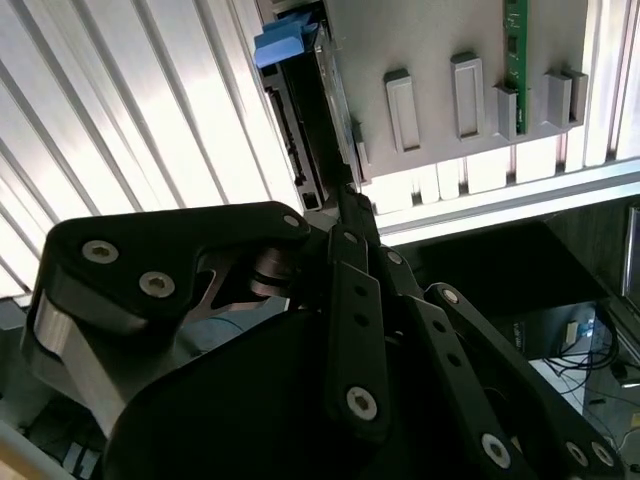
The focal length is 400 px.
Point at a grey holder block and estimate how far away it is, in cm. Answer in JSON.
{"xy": [465, 64], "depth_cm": 26.5}
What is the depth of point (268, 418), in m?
0.064
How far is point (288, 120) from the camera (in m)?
0.150
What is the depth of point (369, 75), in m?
0.279
